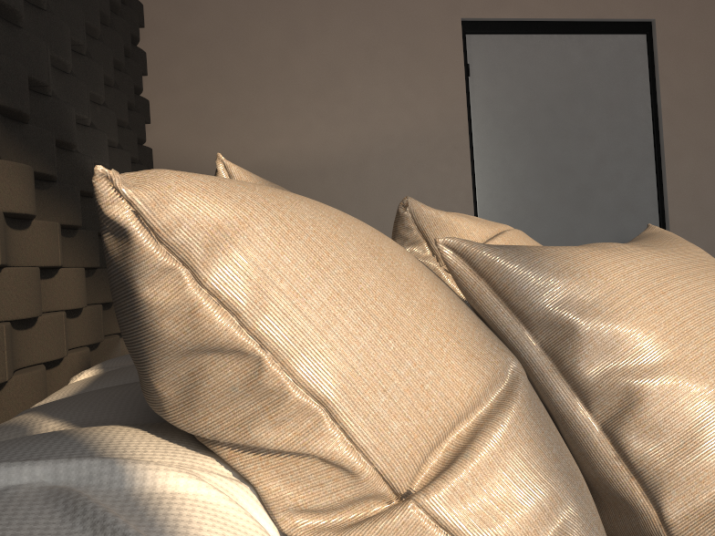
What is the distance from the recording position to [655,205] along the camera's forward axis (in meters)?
3.87

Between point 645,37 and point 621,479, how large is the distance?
3.62 m

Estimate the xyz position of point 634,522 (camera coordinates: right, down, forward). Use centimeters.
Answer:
(26, 24, 74)

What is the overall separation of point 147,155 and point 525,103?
1741 millimetres

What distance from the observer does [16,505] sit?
61 centimetres

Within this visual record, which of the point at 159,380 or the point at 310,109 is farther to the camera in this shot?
the point at 310,109

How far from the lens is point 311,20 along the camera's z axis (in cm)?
368

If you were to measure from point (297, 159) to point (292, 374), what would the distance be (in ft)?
10.1

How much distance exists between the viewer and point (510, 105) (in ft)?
12.5

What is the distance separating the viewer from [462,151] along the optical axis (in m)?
3.74

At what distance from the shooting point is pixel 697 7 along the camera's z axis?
3839 millimetres

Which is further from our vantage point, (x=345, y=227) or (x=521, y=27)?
(x=521, y=27)

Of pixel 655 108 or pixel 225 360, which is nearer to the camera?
pixel 225 360

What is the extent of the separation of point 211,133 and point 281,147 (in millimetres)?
304

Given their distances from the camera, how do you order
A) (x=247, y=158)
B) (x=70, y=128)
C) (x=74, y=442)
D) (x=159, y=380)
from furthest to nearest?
(x=247, y=158), (x=70, y=128), (x=74, y=442), (x=159, y=380)

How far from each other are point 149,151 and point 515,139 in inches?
65.2

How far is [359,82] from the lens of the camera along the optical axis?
12.1 ft

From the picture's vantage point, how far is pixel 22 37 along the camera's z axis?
177 centimetres

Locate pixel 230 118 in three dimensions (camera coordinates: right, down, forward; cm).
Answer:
(-55, -66, 365)

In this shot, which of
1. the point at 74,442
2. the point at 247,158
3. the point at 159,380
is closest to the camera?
the point at 159,380

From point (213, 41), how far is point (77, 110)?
157cm

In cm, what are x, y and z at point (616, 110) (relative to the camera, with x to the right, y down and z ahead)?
(129, -79, 386)

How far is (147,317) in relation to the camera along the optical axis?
65 cm
